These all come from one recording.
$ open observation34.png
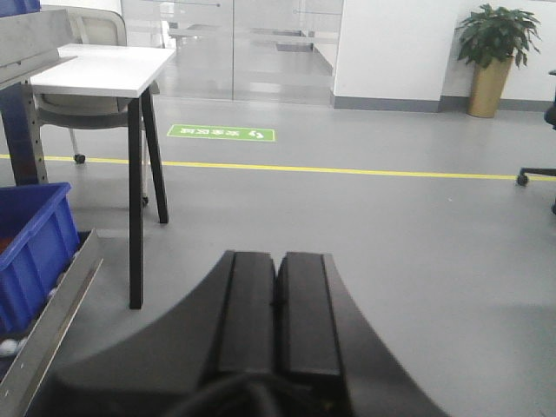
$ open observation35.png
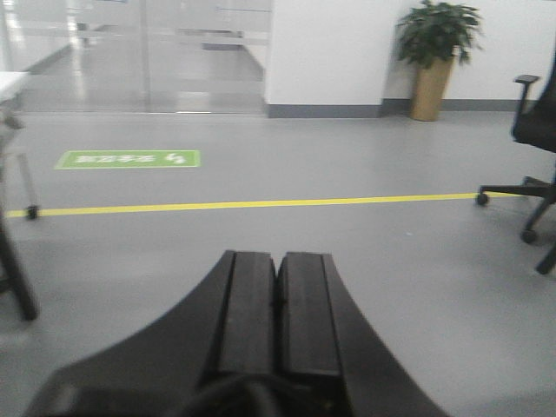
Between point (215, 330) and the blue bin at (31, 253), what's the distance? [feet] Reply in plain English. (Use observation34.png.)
Estimated: 3.2 ft.
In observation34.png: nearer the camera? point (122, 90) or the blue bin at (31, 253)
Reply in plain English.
Going with the blue bin at (31, 253).
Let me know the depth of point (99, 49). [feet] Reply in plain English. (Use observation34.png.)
It's about 5.4 ft away.
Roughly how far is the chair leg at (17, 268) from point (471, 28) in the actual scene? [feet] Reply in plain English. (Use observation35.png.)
Around 11.7 ft.
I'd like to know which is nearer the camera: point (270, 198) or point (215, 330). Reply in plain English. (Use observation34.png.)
Point (215, 330) sits closer.
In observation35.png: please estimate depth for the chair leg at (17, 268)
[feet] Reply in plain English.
Close to 4.2 ft.
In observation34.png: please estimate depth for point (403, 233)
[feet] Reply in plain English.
Its depth is about 6.4 ft.
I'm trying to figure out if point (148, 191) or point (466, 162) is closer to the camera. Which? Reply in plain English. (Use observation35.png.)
Point (148, 191), I think.
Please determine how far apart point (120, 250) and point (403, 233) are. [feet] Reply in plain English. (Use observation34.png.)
I'd say 4.0 ft.
